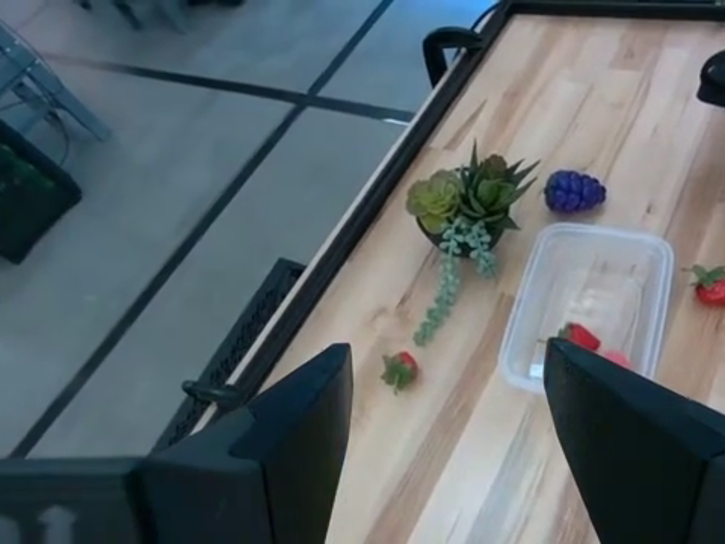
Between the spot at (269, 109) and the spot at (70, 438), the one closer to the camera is the spot at (70, 438).
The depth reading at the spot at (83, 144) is 2.8 m.
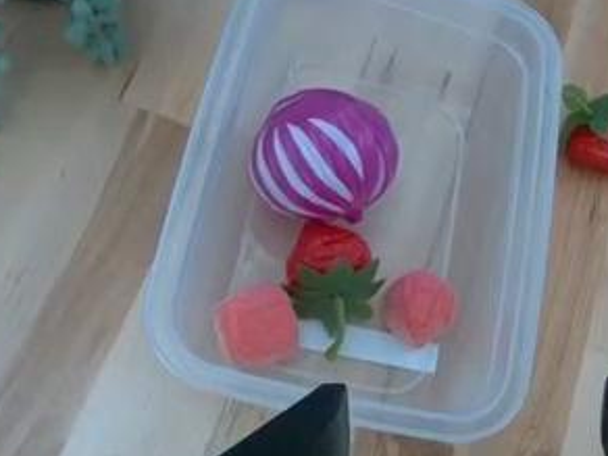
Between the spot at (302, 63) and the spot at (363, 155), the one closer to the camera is the spot at (363, 155).
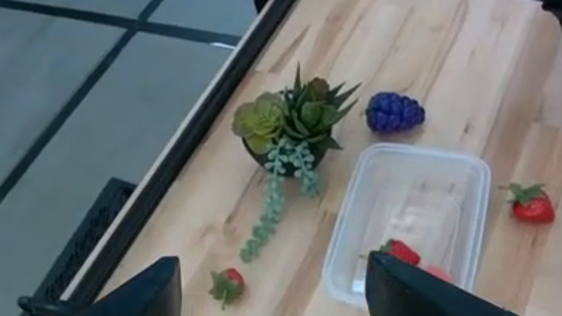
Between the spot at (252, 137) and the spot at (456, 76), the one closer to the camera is the spot at (252, 137).
